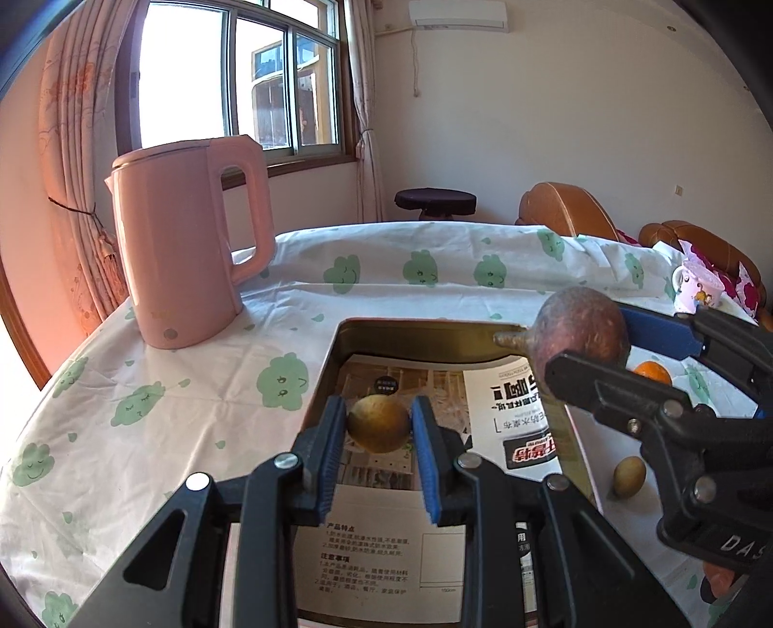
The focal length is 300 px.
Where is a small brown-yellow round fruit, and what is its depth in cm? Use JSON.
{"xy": [377, 421], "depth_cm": 11.2}
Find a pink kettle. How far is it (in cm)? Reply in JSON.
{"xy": [181, 269], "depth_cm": 24.7}
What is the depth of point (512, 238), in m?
0.372
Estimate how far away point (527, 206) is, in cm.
168.9
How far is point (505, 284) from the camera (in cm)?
36.2
